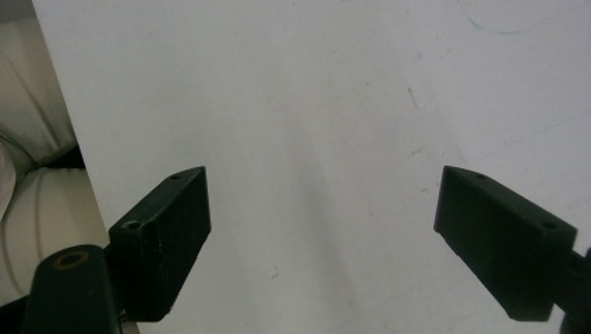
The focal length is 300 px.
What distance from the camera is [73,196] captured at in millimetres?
348

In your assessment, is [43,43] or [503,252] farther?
[43,43]

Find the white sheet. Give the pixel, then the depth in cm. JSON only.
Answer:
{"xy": [314, 84], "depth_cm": 21.8}

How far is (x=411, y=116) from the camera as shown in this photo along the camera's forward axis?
0.700 feet

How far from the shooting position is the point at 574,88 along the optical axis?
0.696 feet

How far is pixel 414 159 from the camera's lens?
21.0 cm

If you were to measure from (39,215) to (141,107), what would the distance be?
0.225 m

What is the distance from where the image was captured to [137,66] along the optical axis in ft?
0.738

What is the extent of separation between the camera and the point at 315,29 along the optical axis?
0.224 metres

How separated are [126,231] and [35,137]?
0.441 metres

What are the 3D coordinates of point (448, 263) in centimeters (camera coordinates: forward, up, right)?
(20.1, -6.5, 10.2)

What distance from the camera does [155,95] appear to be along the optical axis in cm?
22.1

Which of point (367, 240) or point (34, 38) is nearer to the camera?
point (367, 240)

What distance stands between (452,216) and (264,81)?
164 mm

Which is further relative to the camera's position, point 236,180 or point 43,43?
point 43,43

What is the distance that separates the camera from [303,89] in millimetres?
218

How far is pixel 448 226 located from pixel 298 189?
12.3 cm

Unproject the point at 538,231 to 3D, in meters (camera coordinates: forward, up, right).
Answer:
(0.065, -0.014, 0.052)
